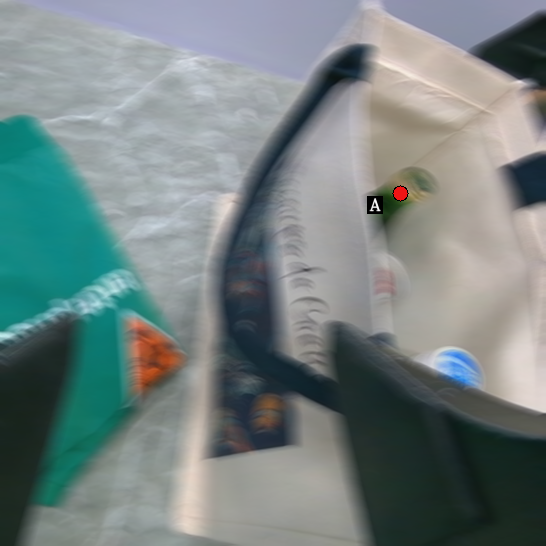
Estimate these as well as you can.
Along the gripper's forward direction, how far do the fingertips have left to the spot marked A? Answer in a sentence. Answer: To be level with the spot marked A, the gripper must still advance 206 millimetres.
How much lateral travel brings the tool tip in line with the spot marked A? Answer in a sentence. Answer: The lateral offset of the spot marked A from the gripper fingertips is 154 millimetres right.
